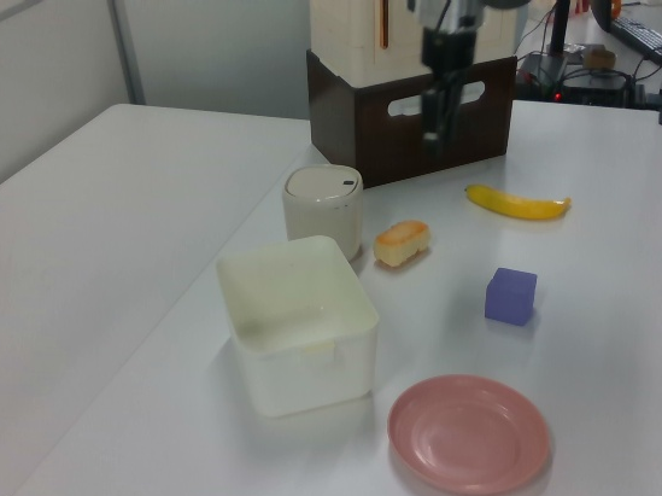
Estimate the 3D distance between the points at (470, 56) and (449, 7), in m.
0.080
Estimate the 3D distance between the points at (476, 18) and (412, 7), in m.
0.105
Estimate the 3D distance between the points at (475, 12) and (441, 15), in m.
0.045
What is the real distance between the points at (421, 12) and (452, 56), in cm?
7.2
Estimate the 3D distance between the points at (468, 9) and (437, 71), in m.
0.091
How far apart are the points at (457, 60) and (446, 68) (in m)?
0.017
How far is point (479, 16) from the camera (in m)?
0.973
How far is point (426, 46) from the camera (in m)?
1.010
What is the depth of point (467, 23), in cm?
96.3
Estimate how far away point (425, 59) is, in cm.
102.0
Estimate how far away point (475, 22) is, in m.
0.973
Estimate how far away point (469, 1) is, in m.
0.952
